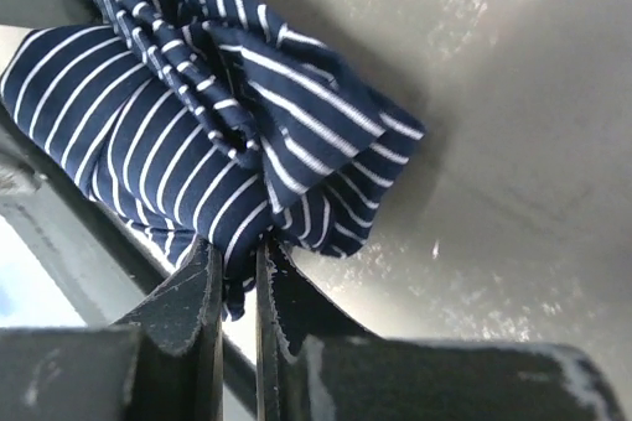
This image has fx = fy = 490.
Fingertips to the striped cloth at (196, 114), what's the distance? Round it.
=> I estimate 0.05 m.
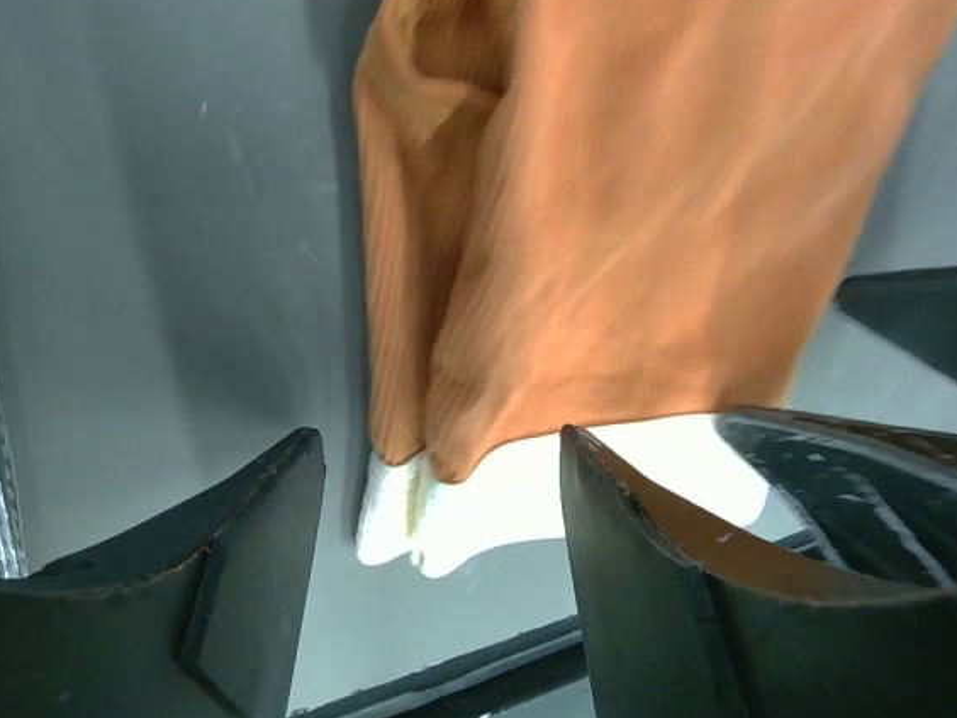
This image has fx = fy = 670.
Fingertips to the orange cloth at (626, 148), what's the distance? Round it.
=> I estimate 0.08 m.
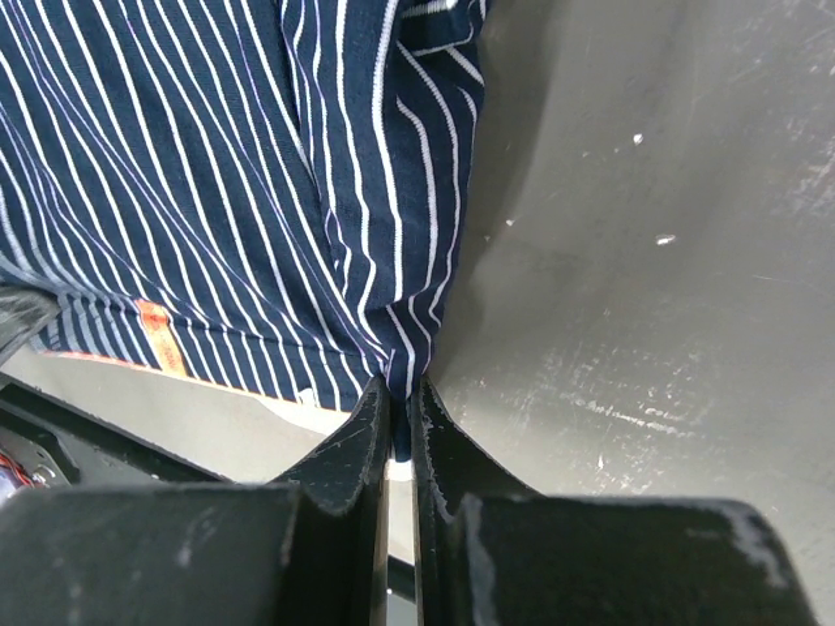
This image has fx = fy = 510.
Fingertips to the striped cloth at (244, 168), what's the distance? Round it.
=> I estimate 0.07 m.
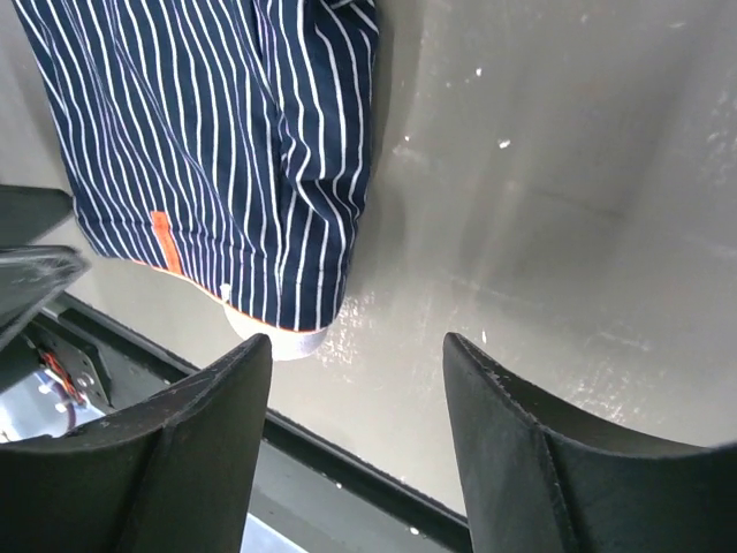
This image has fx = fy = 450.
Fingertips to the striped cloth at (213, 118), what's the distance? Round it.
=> I estimate 0.09 m.
